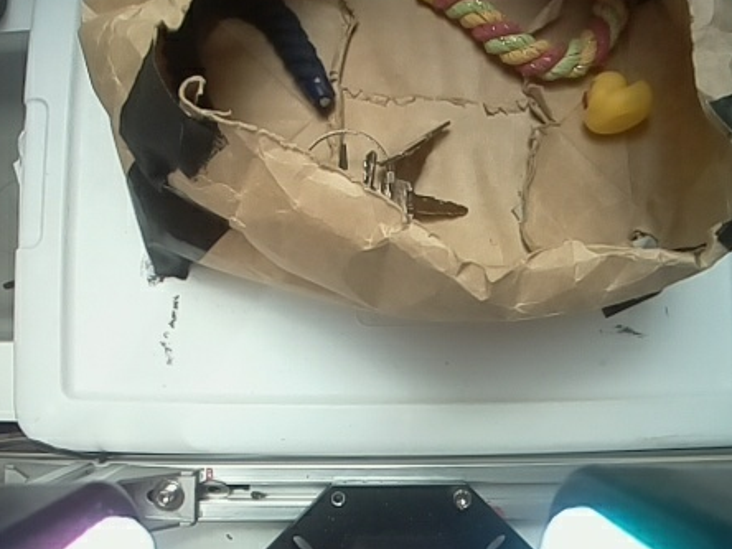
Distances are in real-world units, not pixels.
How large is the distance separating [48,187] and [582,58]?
0.958 ft

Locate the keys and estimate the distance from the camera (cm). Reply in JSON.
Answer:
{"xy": [403, 178], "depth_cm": 29.6}

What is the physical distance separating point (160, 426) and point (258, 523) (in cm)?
7.5

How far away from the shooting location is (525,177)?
0.300 metres

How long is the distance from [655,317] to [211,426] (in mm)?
239

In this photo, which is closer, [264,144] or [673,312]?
[264,144]

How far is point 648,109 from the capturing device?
0.283 meters

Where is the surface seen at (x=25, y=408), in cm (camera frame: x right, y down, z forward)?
(-17.9, 6.9, 26.5)

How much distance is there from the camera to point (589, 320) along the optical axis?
11.39 inches

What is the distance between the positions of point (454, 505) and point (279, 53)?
0.248m

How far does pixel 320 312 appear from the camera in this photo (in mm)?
284

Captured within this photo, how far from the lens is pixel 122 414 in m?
0.268

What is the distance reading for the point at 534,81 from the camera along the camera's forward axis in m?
0.306

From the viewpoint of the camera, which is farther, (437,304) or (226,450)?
(226,450)

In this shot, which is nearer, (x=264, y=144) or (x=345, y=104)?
(x=264, y=144)

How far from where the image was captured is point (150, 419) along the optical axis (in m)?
0.269

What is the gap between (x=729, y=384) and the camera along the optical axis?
288 mm

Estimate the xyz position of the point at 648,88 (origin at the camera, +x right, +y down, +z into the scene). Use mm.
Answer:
(141, -93, 281)
